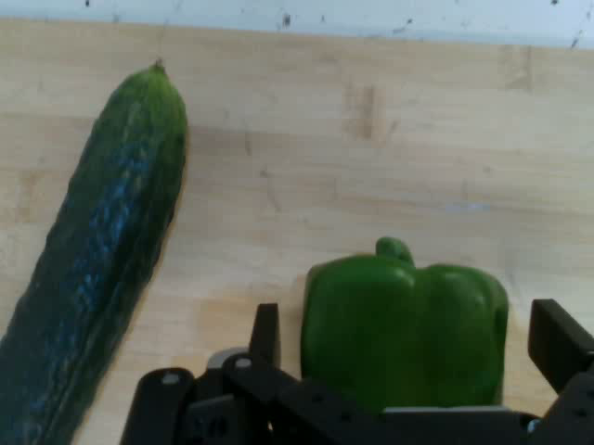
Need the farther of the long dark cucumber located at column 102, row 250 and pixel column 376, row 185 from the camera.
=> I think pixel column 376, row 185.
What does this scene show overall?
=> A cucumber and a green bell pepper rest on a light wooden surface. The black fingers of a gripper reach in from the bottom, on either side of the pepper. A pale strip with dark specks runs along the top edge.
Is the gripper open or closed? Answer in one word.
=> Open
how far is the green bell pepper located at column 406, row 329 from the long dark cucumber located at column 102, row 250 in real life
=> Straight line: 0.111 metres.
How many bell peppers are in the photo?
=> There is one bell pepper.
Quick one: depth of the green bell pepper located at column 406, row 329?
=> 0.161 metres from the camera.
